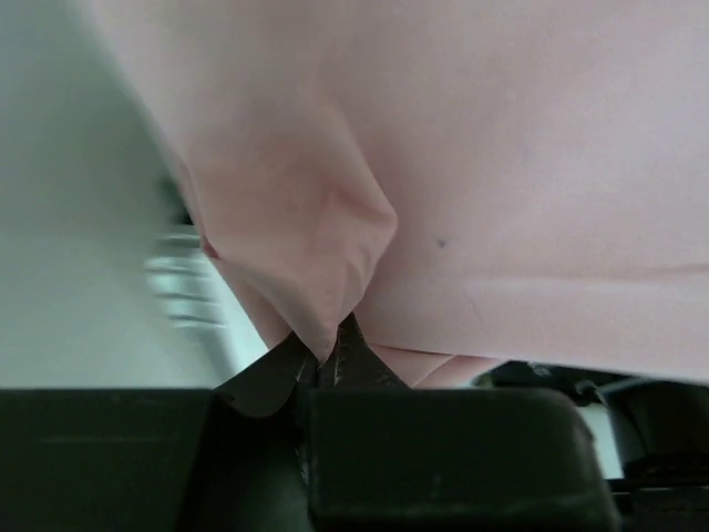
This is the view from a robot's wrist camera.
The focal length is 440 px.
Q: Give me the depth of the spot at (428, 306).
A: 18.0 centimetres
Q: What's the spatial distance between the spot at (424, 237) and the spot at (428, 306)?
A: 2.9 centimetres
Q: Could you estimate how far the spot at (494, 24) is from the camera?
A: 13.9 centimetres
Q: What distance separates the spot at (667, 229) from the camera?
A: 16.9 centimetres
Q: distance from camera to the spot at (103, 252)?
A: 23.9 centimetres
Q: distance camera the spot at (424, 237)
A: 17.4 centimetres
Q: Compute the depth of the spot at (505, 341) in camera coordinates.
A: 18.6 centimetres
